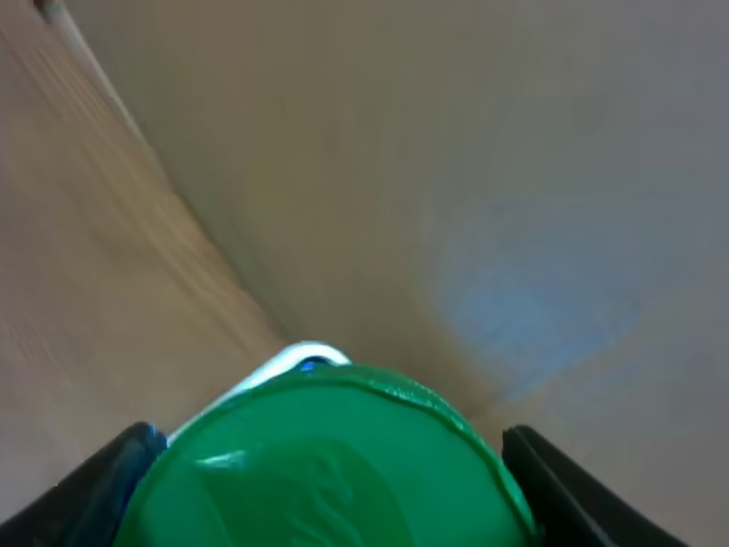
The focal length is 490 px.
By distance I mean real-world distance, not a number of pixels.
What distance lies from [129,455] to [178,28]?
399mm

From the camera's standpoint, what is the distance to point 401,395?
75 mm

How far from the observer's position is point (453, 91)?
249mm

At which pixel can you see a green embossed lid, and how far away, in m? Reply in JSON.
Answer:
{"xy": [318, 455], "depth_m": 0.072}

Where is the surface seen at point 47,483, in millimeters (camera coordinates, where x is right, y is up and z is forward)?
(-168, -112, 253)

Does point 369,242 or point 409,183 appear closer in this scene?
point 409,183

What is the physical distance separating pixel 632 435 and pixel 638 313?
0.204 ft

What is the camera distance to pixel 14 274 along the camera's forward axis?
0.318 meters

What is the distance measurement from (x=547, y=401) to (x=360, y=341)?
13.0 cm

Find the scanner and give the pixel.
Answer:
[304, 360]

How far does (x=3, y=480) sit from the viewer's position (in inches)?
9.63

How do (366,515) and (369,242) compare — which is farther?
(369,242)

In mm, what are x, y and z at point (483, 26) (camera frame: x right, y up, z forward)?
(55, 115, 229)

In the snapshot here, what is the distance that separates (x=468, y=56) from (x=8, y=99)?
0.407 meters

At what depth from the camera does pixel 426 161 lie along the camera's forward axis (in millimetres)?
270

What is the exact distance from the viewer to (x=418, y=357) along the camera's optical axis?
313 millimetres

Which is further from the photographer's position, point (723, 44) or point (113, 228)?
point (113, 228)

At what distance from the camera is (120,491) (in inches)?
2.87

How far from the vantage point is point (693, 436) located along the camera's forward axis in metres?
0.221
